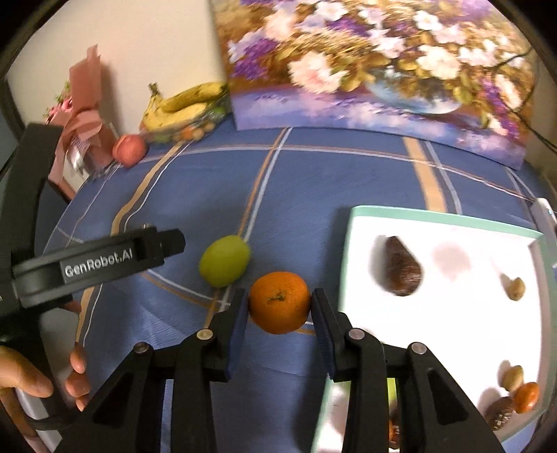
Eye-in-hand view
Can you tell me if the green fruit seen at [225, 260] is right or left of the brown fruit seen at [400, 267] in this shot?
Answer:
left
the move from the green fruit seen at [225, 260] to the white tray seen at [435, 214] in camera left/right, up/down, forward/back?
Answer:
right 19.2 cm, up 4.1 cm, back 1.3 cm
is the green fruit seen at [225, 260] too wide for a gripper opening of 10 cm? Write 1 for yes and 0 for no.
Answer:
0
